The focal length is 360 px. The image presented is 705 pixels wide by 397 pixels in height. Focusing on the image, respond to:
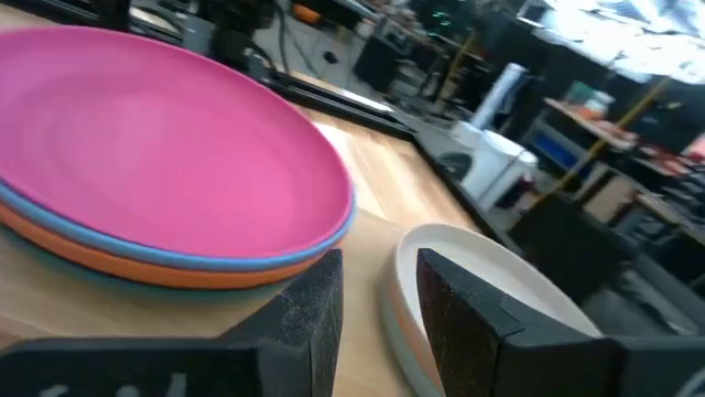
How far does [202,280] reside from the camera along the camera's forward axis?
0.143m

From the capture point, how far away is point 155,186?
189mm

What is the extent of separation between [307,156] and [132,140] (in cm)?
11.0

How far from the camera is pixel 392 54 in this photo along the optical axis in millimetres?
3693

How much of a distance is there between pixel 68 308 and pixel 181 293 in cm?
4.5

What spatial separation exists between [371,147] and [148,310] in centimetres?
45.9

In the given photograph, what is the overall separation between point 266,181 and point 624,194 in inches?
116.40

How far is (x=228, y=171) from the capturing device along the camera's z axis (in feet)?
0.744

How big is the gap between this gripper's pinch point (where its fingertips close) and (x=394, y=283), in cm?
11.4

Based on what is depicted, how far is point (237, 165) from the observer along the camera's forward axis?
0.235 meters

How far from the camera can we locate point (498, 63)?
3.848 metres

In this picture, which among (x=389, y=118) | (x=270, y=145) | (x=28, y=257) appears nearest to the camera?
(x=28, y=257)

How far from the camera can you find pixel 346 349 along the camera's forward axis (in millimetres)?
198

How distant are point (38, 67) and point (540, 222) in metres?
2.380

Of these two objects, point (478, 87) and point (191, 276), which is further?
point (478, 87)

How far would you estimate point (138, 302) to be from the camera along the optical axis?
163mm

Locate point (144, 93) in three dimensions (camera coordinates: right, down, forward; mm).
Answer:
(-134, -70, 231)

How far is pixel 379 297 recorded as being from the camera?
24.5 cm

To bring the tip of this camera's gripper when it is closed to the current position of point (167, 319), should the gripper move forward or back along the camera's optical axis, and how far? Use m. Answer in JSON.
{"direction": "forward", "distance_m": 0.054}

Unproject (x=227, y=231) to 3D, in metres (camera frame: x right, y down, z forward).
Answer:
(-0.065, 0.016, 0.189)

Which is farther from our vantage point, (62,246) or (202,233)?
(202,233)

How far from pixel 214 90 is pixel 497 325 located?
0.848ft

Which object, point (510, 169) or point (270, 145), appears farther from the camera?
point (510, 169)

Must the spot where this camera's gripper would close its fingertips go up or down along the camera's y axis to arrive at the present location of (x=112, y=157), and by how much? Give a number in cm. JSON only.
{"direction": "up", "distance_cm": 4.1}

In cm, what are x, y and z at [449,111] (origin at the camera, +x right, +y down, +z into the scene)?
(111.3, -98.1, 394.8)

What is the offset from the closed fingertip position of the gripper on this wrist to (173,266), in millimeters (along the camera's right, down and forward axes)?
(-77, 6, 24)

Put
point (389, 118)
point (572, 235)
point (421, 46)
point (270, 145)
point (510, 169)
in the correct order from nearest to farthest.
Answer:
point (270, 145) → point (389, 118) → point (572, 235) → point (510, 169) → point (421, 46)
